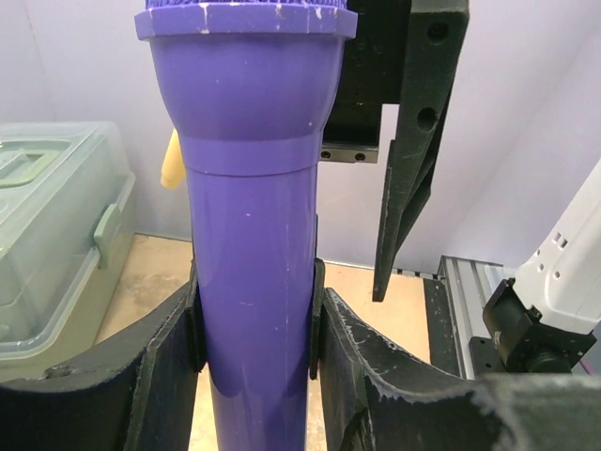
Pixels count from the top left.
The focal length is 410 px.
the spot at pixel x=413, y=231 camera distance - 0.70 m
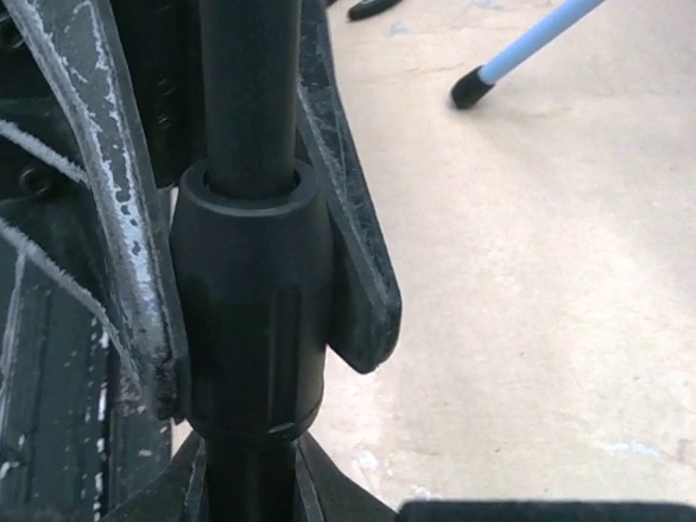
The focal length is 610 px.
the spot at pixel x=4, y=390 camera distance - 0.33 m
